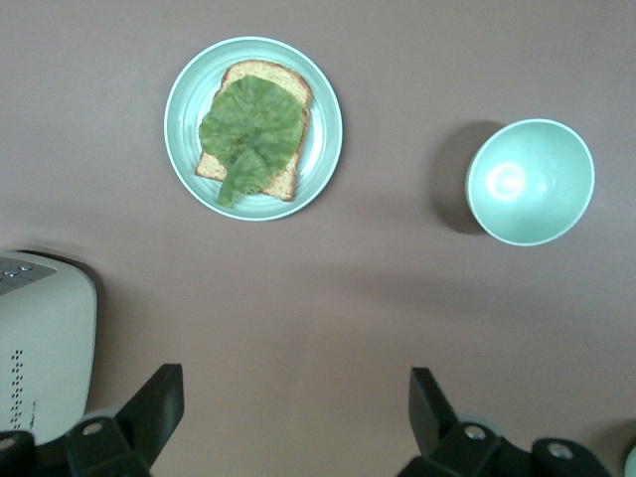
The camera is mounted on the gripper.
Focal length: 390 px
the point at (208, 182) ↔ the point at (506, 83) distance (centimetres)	36.6
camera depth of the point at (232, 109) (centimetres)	42.3
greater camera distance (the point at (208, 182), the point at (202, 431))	point at (202, 431)
